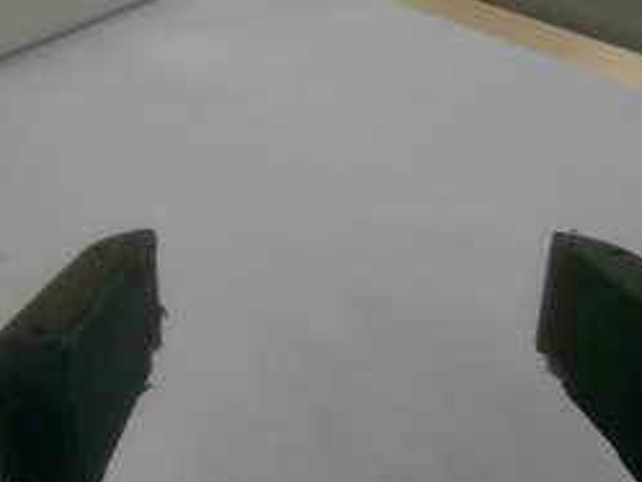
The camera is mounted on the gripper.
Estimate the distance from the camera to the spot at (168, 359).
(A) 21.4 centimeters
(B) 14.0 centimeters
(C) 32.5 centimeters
A
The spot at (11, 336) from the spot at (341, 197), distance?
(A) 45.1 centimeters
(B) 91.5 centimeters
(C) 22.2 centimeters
C
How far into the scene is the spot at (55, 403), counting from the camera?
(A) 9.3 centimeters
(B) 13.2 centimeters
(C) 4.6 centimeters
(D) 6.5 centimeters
D
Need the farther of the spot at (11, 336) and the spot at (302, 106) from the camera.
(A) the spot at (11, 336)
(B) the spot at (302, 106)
B
